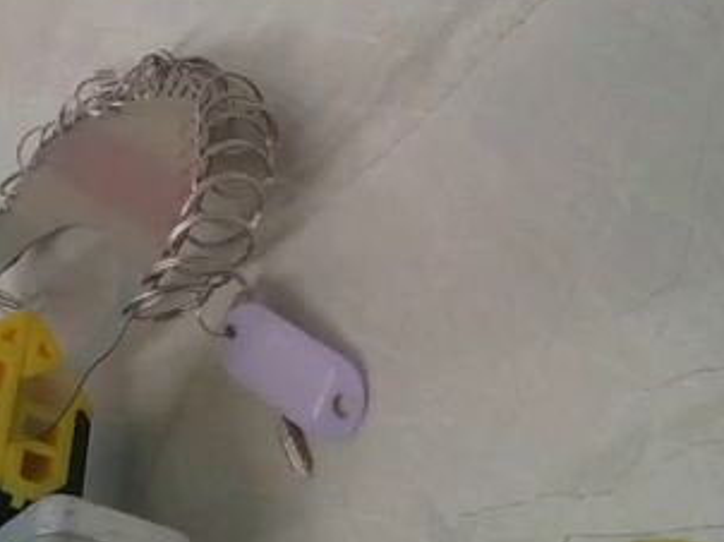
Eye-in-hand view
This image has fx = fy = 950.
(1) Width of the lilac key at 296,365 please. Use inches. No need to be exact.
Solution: 1 inch, roughly.
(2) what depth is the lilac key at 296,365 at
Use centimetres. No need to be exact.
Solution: 24 centimetres from the camera.
